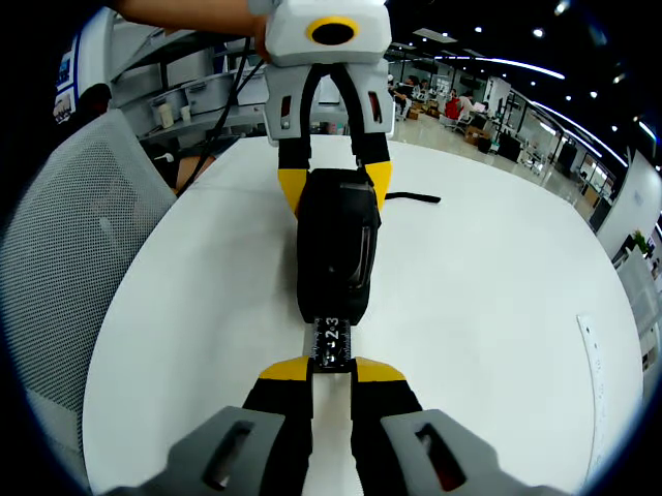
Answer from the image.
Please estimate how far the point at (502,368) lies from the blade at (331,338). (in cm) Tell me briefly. Best guess: 14.4 centimeters.
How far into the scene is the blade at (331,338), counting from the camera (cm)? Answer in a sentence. I'd say 12.3 centimeters.
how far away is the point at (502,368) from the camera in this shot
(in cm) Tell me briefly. 12.1 centimeters.
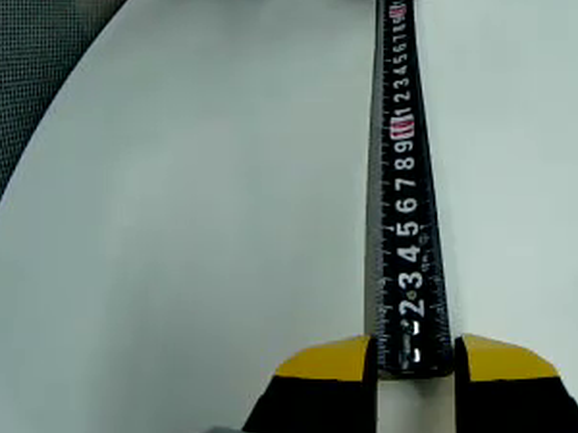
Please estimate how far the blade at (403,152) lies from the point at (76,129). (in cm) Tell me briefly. Best guess: 19.4 centimeters.
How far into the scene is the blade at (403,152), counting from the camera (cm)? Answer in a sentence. I'd say 15.9 centimeters.
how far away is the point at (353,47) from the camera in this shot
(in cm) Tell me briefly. 21.5 centimeters.
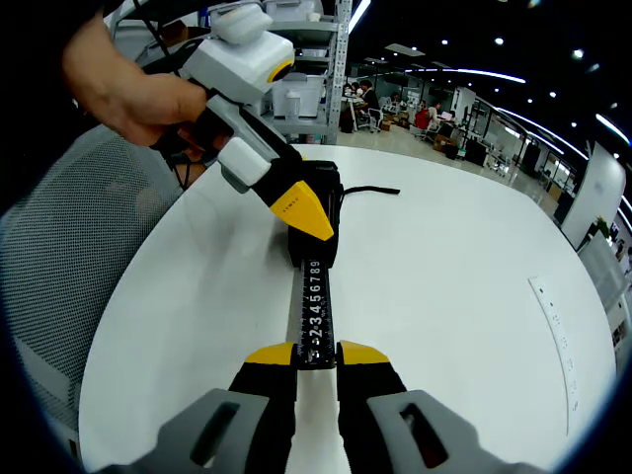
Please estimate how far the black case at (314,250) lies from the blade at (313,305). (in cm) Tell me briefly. Best guess: 5.4 centimeters.
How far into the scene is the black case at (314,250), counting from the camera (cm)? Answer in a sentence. I'd say 17.6 centimeters.
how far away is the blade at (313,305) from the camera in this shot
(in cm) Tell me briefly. 13.6 centimeters.
